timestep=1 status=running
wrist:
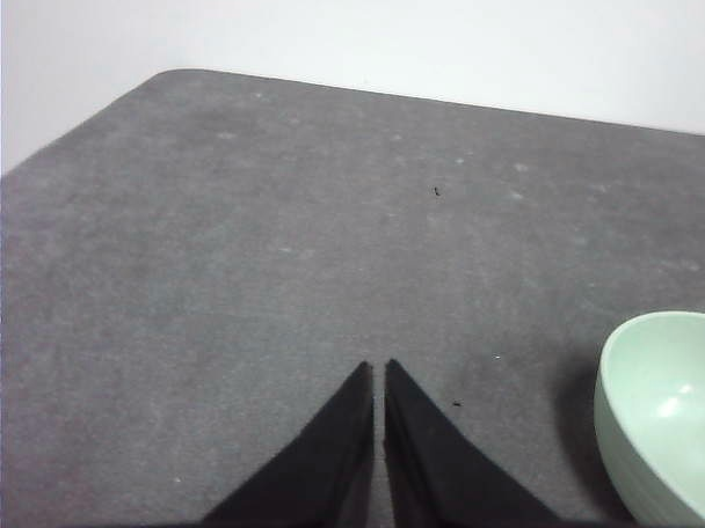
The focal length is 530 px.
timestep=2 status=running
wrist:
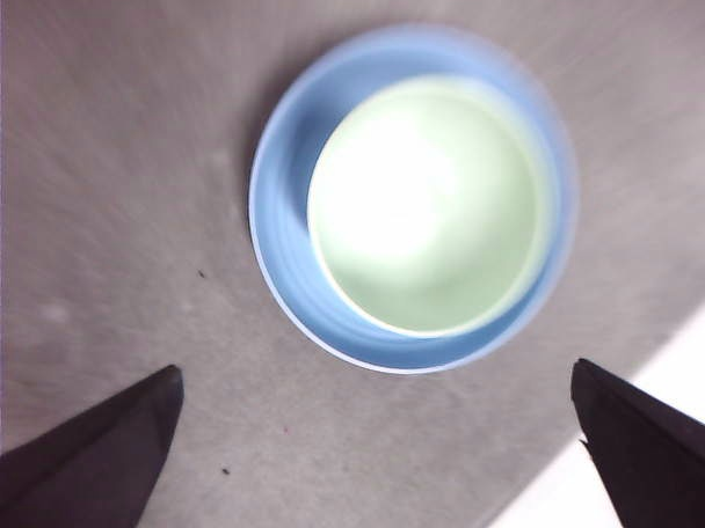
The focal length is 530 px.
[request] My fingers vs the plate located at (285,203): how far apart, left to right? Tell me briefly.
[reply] Looks like 5.9 cm to the left.
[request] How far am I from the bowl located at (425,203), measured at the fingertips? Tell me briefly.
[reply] About 23.4 cm straight-line.
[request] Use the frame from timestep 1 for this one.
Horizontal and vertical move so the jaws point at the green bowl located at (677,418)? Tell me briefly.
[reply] Go 15.5 cm to the right and 10.9 cm down.
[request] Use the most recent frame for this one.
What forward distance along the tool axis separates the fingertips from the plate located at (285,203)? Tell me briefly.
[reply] 20.9 cm more.
